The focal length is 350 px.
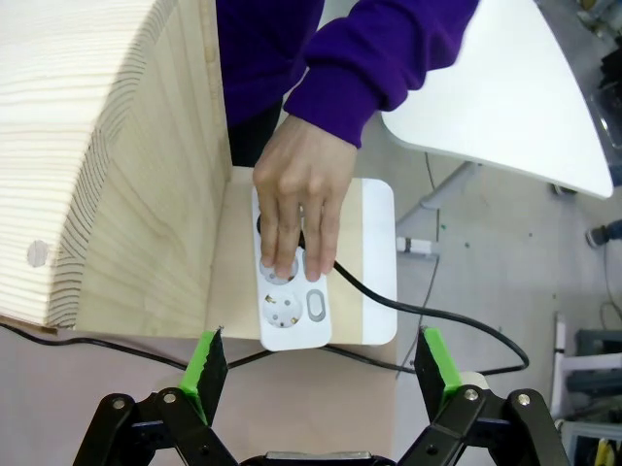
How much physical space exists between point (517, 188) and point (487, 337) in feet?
2.68

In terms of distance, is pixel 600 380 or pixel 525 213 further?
pixel 525 213

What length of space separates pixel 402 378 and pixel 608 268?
1.56 meters

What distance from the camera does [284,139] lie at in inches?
11.42

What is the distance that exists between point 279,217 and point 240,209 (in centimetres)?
10.9

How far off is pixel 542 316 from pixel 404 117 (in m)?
1.44

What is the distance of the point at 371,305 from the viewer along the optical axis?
38.4 cm

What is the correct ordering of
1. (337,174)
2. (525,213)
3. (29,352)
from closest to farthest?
(337,174) < (29,352) < (525,213)

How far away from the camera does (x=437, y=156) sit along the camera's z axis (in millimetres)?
1646

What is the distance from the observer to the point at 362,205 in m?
0.42

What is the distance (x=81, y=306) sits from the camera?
97 mm

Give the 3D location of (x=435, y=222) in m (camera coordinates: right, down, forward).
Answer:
(0.553, -0.080, 1.501)

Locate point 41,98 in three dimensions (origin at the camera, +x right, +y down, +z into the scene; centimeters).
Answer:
(-9.8, -5.2, 9.4)

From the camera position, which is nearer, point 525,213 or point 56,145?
point 56,145

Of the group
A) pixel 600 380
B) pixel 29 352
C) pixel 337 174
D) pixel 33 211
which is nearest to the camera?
pixel 33 211

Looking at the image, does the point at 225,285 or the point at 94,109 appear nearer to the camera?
the point at 94,109

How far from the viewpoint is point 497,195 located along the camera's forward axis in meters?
1.60

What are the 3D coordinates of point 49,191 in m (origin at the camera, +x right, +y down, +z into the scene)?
(-0.080, -0.015, 0.085)

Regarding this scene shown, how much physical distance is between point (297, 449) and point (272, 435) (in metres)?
0.04

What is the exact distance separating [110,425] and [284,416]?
34.8 cm

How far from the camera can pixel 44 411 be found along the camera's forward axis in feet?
1.09

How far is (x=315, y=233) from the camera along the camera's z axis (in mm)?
305

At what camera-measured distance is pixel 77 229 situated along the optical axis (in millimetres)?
91
